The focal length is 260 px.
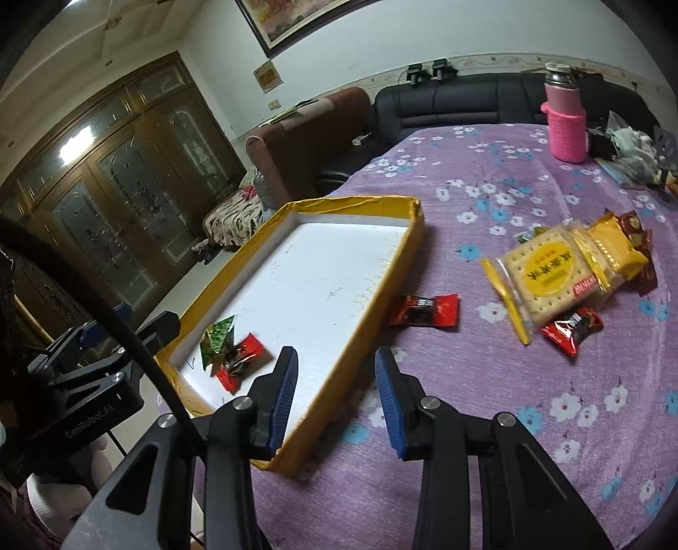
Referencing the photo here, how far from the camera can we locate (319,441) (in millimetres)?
175

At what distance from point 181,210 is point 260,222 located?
5.106 ft

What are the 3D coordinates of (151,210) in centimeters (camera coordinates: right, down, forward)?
(-201.2, -83.1, 224.0)

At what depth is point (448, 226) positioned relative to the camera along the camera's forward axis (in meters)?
0.293

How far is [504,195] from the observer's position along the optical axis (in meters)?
0.267

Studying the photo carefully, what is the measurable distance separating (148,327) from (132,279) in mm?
2976

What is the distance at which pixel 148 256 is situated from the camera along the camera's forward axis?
232.5 centimetres

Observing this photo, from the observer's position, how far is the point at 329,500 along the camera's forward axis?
136mm

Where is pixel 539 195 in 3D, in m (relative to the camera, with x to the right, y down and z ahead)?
(0.272, -0.122, 0.255)

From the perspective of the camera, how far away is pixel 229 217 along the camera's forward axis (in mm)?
1995

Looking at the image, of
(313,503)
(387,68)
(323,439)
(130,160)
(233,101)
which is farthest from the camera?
(233,101)

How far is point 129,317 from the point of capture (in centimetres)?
17.6

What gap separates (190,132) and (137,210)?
1090 mm

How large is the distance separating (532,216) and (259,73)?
263.0cm

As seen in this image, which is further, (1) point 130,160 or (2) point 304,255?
(1) point 130,160

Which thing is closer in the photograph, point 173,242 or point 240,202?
point 240,202

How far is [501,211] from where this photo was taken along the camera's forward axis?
26.5 centimetres

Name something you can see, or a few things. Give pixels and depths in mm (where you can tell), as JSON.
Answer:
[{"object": "green snack packet", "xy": [218, 336], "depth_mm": 249}, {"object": "red candy", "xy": [240, 360], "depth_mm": 239}, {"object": "pink bottle", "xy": [566, 119]}, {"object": "yellow-rimmed white tray", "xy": [418, 237], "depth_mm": 276}, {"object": "yellow cracker pack", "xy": [559, 265], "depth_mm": 152}]
